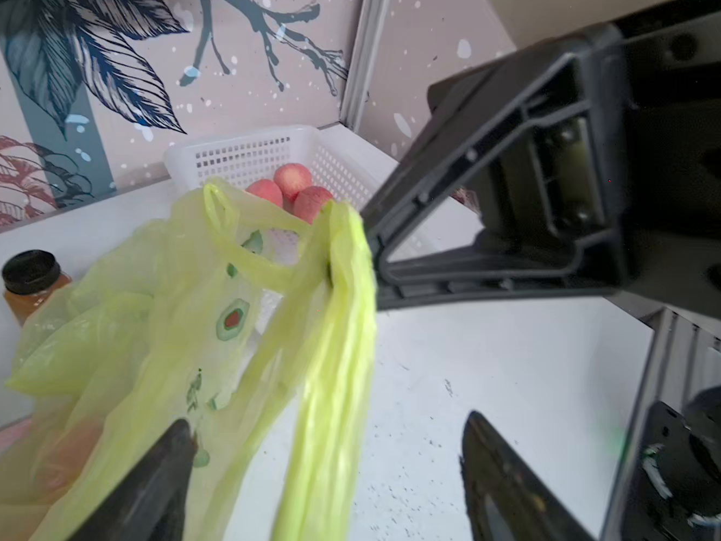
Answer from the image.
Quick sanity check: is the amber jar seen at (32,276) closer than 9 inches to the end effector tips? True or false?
false
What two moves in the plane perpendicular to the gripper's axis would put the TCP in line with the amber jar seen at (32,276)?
10.4 inches left, then 4.0 inches down
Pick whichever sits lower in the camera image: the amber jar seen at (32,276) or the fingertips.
the fingertips
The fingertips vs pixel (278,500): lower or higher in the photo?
higher
